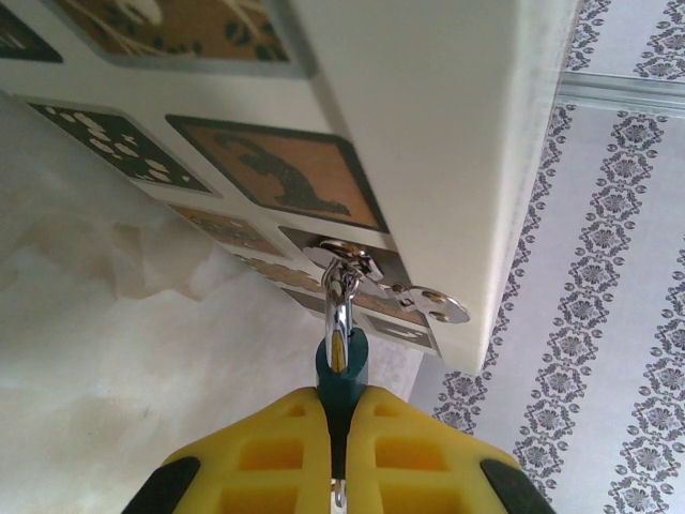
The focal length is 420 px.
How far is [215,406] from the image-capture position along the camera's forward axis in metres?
0.173

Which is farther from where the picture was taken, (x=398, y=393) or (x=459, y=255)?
(x=398, y=393)

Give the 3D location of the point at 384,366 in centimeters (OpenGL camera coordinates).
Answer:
(5.1, -11.1, -44.0)

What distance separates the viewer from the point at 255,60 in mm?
46

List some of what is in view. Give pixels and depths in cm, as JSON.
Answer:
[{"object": "cream patterned box", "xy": [450, 129], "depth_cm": 4.5}, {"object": "hasp", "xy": [430, 305], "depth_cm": 10.4}]

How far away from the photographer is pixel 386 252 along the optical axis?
0.082 metres

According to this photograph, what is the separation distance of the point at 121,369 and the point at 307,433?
7.8 cm

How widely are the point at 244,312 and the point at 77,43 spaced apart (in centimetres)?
13.0

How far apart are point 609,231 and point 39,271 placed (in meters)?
0.763

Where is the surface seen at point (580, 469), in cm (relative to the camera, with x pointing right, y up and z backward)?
(36.8, -31.3, -62.4)

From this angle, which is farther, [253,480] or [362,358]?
[362,358]

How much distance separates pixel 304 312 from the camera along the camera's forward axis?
0.737ft

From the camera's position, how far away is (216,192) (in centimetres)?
8.8

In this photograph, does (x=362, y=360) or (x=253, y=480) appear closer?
(x=253, y=480)

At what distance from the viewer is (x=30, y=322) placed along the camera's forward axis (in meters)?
0.095

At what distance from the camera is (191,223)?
131 millimetres

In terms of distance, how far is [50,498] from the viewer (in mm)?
113

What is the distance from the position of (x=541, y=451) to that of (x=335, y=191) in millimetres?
728
